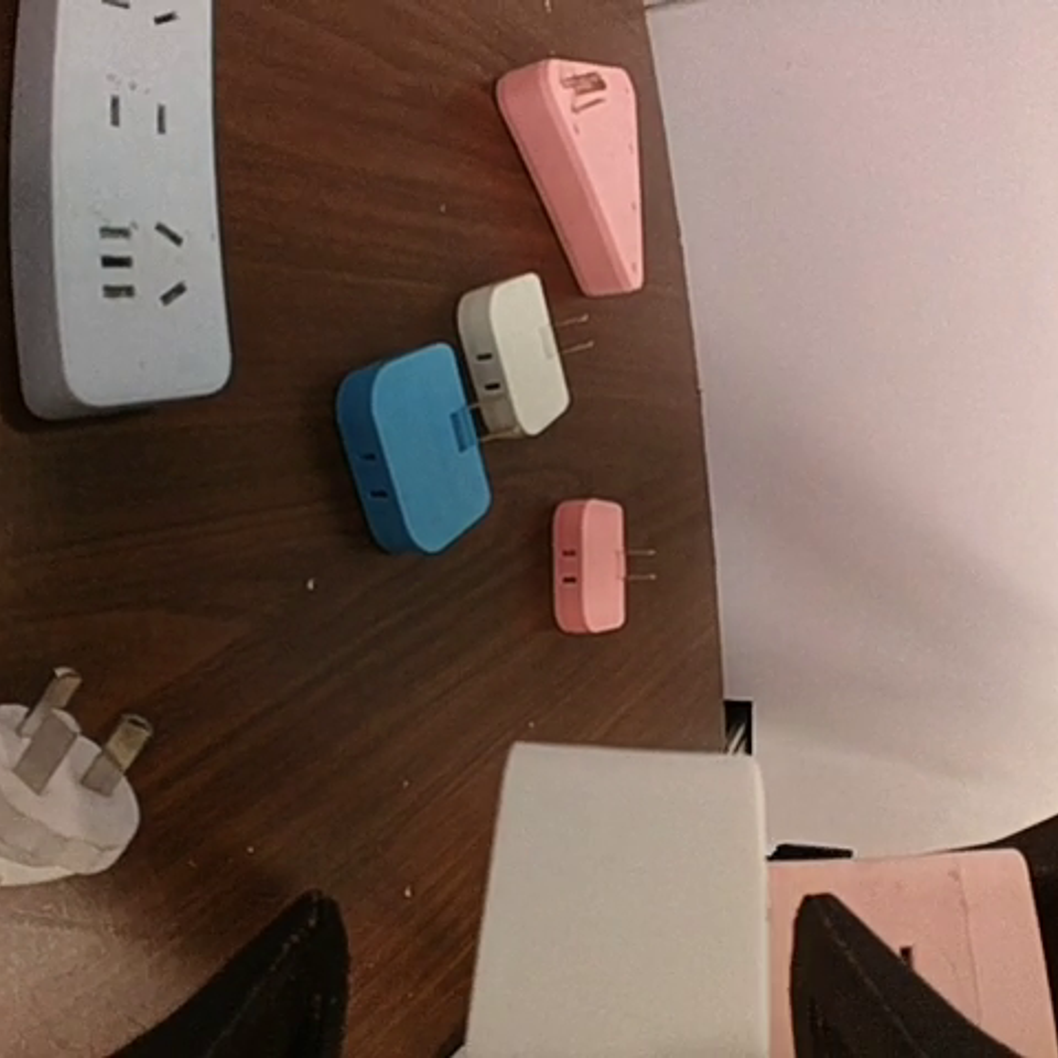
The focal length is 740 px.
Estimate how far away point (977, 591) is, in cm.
58.6
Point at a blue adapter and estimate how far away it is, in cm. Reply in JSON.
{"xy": [411, 446], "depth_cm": 23.3}
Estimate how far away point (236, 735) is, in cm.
18.4
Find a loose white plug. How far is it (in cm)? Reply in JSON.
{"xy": [38, 794], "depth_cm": 9.6}
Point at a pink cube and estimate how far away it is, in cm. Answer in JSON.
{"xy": [942, 937], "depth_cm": 10.6}
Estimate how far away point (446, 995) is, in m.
0.259
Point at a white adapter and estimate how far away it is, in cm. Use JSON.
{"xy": [514, 353], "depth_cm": 29.3}
